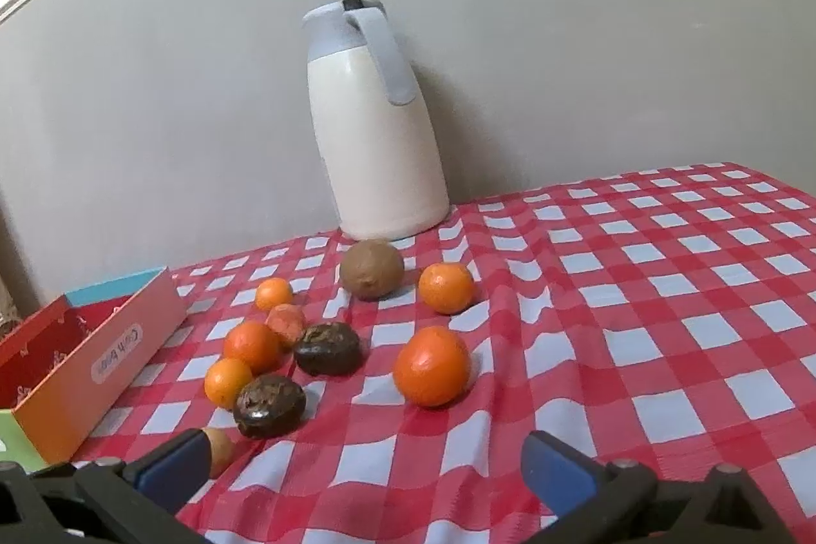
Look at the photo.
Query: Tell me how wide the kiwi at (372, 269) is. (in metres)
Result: The kiwi at (372, 269): about 0.052 metres.
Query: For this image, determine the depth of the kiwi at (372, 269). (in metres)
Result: I'd estimate 0.363 metres.
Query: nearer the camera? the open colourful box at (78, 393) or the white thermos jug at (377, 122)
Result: It's the open colourful box.
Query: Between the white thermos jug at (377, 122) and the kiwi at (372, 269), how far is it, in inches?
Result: 6.8 inches or so.
